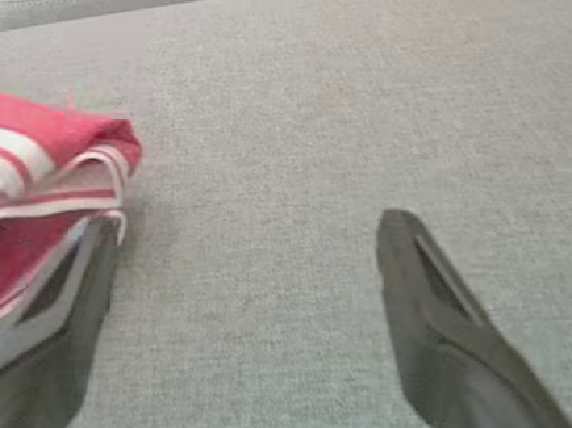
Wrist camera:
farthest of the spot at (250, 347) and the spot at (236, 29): the spot at (236, 29)
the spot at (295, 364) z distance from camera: 0.190 m
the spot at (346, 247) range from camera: 0.221 m
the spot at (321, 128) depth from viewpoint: 0.273 m
